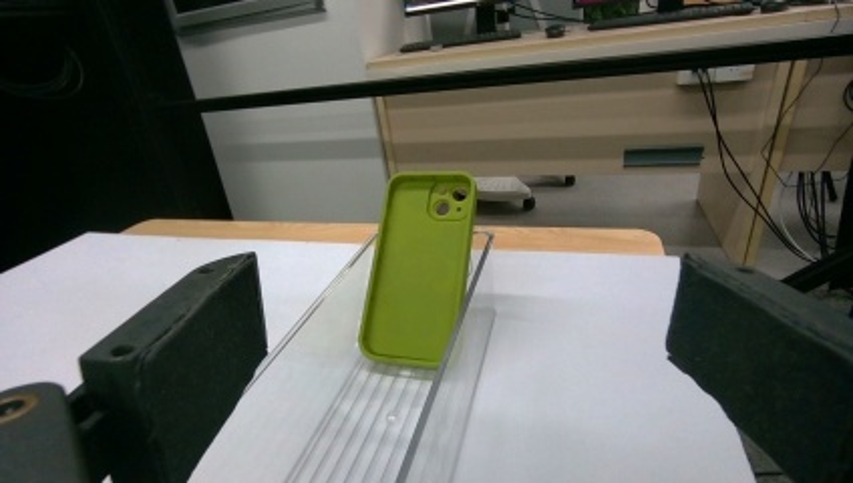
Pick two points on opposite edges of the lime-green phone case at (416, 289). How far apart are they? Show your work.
Actual size ≈ 15.1 cm
Opposite edges: (403, 363), (437, 173)
Size in the image = √((437 − 403)² + (363 − 173)²) = 193 px
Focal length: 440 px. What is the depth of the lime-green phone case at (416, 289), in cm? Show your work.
Depth = focal length × actual size / size in the image = 440 × 15.1 / 193 = 34.4 cm
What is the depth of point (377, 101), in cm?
152.2
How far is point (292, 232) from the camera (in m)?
0.626
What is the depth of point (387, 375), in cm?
31.1
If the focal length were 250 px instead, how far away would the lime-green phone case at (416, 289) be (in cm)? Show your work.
Depth = focal length × actual size / size in the image = 250 × 15.1 / 193 = 19.6 cm
